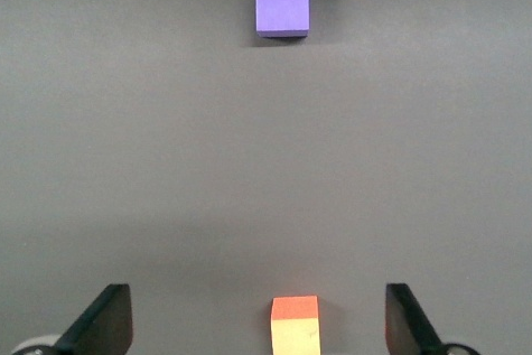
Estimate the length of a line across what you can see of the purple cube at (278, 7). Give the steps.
Real size: about 6.1 cm
Opposite edges: (255, 7), (308, 7)
Size in pixels = 308 - 255 = 53 px
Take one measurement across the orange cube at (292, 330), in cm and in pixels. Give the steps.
Real size: about 6.0 cm
Opposite edges: (271, 332), (318, 329)
Size in pixels = sqrt((318 - 271)^2 + (332 - 329)^2) = 47 px
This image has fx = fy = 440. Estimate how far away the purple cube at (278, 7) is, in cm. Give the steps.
Distance = focal length * real size / size in pixels = 440 * 6.1 / 53 = 50.6 cm
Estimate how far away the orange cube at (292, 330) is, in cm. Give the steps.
Distance = focal length * real size / size in pixels = 440 * 6.0 / 47 = 56.2 cm
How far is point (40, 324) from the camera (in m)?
0.628
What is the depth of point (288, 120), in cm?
57.5
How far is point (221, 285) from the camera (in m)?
0.607
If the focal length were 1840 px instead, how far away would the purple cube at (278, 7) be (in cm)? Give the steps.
Distance = focal length * real size / size in pixels = 1840 * 6.1 / 53 = 211.8 cm
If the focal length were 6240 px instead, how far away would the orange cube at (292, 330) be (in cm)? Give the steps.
Distance = focal length * real size / size in pixels = 6240 * 6.0 / 47 = 796.6 cm
